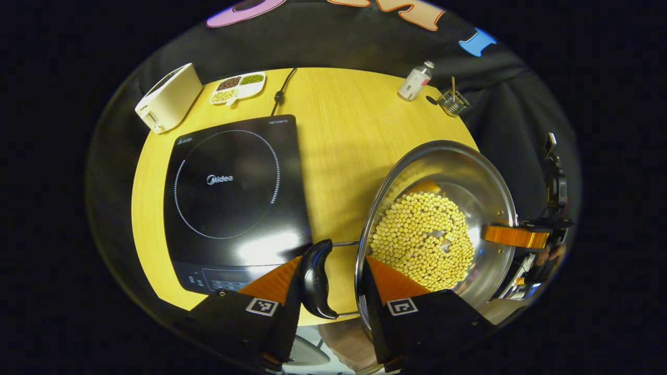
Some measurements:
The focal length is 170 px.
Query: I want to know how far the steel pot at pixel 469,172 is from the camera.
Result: About 18.0 centimetres
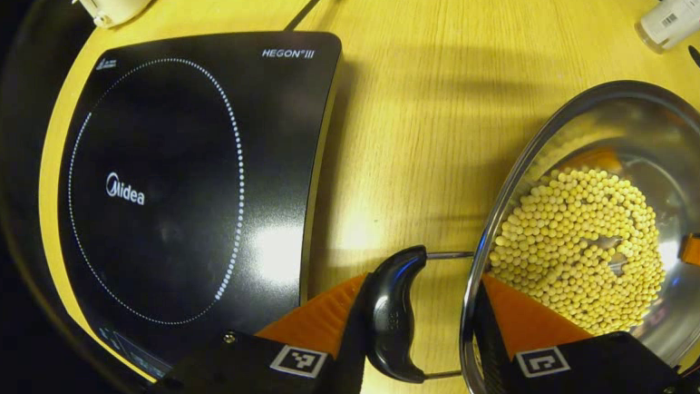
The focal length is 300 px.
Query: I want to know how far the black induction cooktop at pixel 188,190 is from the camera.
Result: About 14.9 centimetres
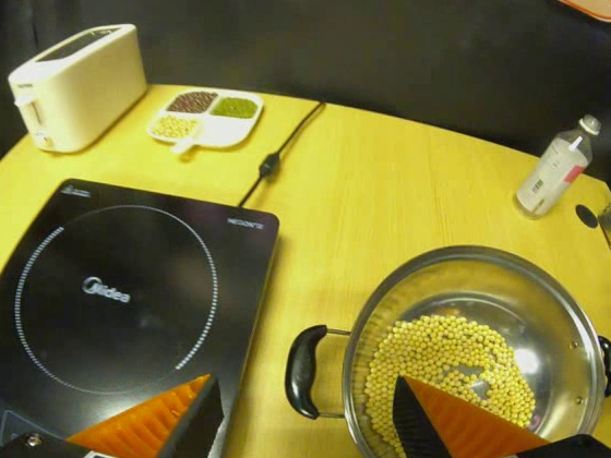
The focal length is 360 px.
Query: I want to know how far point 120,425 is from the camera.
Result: About 8.8 centimetres
